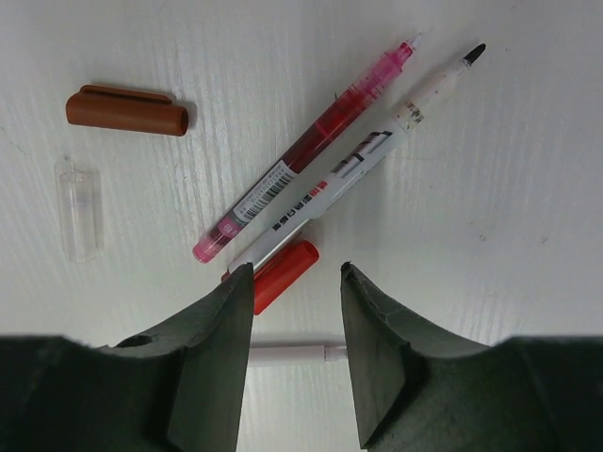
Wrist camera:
Report the depth value at the brown pen cap near 105,107. Answer in centimeters. 13.2
What lateral correction lines the TCP up with the brown pen cap near 105,107? Answer in centimeters. left: 6.9
